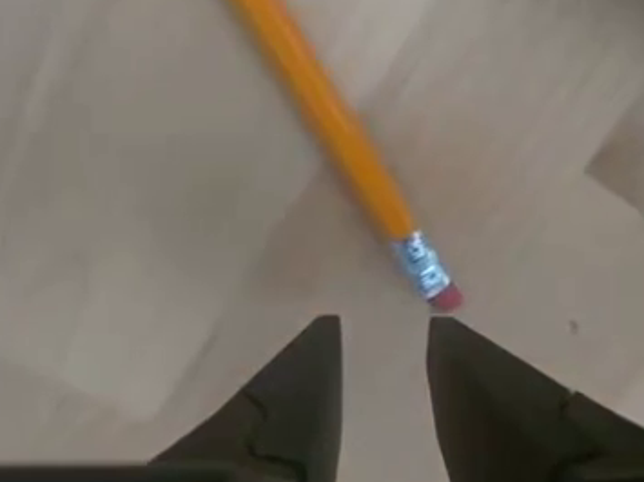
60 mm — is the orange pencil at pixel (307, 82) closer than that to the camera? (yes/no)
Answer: no
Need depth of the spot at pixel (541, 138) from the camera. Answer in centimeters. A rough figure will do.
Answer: 12 cm.
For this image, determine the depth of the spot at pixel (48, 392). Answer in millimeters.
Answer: It's about 121 mm away.
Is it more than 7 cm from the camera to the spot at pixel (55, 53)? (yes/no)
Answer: yes
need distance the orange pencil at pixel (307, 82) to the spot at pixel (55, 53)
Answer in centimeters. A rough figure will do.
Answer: approx 4 cm
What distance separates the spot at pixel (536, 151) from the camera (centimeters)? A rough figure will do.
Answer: 12 cm.
